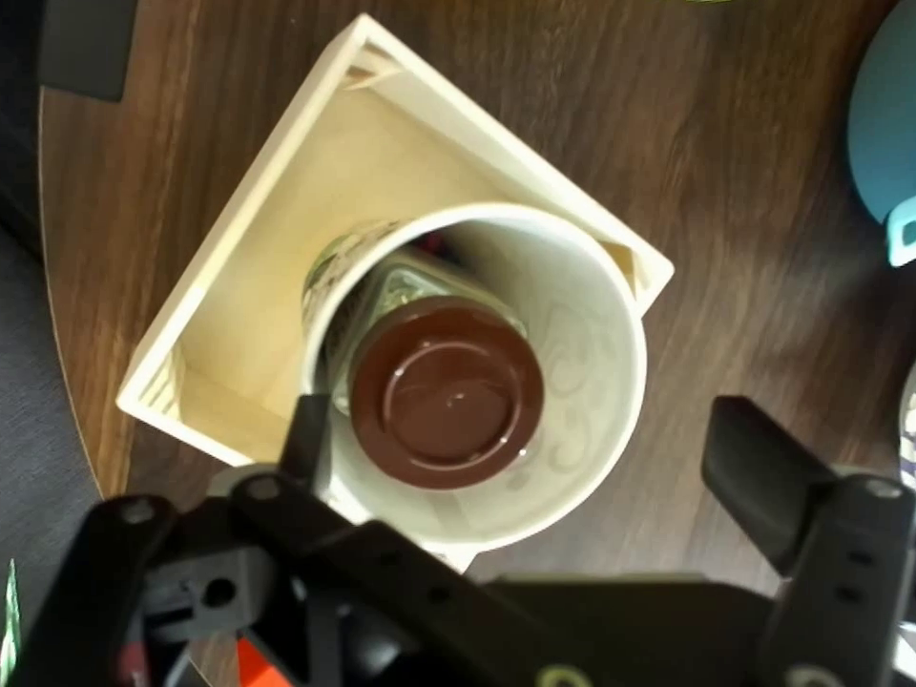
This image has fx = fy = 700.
the lid at x=446, y=380_width: 44 millimeters
